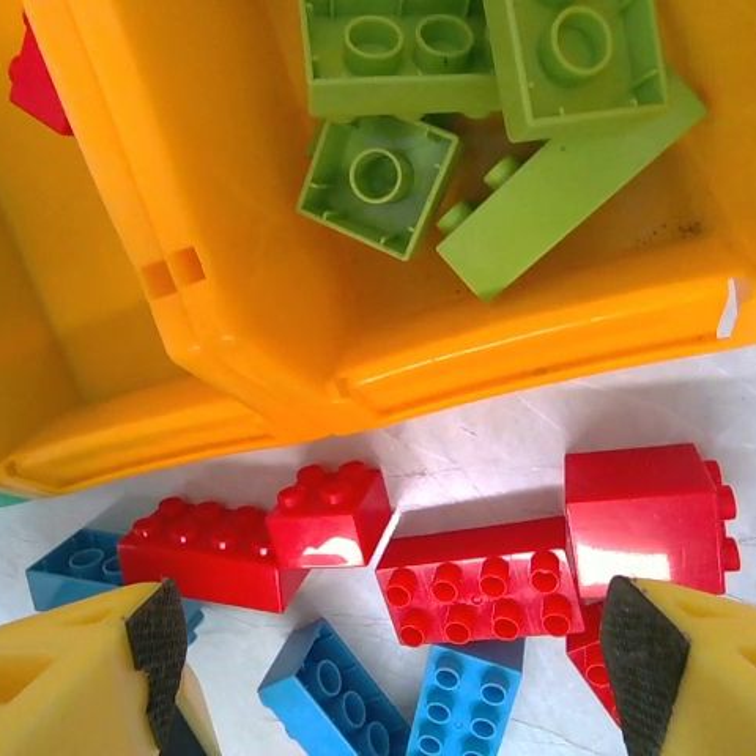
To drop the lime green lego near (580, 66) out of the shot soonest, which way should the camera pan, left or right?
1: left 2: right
1
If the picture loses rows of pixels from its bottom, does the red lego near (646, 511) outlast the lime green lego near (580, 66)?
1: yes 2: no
2
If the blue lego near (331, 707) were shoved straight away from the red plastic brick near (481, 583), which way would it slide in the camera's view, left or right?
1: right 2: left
2
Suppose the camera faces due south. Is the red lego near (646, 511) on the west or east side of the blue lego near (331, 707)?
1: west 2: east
1
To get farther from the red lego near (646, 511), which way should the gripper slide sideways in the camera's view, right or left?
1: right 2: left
2
